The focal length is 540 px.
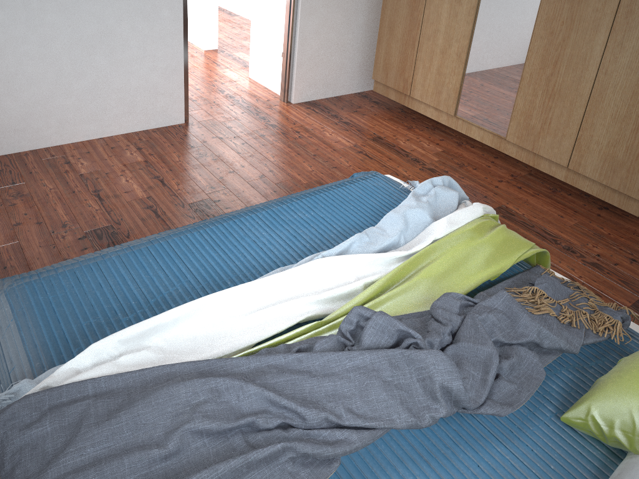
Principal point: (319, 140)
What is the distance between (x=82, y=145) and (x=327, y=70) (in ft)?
6.56

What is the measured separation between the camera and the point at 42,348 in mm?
1600

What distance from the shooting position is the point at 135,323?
1.72m

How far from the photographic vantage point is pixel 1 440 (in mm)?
1240

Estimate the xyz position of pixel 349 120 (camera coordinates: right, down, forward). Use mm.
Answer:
(230, -161, 4233)

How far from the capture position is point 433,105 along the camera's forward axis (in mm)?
4010

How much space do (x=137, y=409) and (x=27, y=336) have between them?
22.9 inches

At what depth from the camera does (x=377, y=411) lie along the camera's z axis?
4.42 feet

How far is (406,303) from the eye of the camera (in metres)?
1.83

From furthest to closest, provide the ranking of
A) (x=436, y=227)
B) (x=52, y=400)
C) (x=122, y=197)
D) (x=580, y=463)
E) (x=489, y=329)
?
(x=122, y=197) → (x=436, y=227) → (x=489, y=329) → (x=580, y=463) → (x=52, y=400)

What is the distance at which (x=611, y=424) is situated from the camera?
142 centimetres

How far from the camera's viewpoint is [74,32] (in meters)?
3.22

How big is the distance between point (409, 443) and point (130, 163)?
241 cm

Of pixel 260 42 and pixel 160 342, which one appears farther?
pixel 260 42

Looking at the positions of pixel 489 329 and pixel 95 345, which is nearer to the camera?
pixel 95 345

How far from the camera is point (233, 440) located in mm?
1271

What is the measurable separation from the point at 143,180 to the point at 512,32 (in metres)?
2.40

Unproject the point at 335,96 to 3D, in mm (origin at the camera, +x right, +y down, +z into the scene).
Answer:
(137, -377, 4682)

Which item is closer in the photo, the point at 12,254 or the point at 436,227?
the point at 436,227

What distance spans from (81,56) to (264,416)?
265 centimetres

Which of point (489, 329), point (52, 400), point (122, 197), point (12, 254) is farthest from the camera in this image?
point (122, 197)

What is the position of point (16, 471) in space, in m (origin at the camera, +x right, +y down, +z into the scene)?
(-0.66, 0.72, 1.18)

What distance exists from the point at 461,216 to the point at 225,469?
143 centimetres
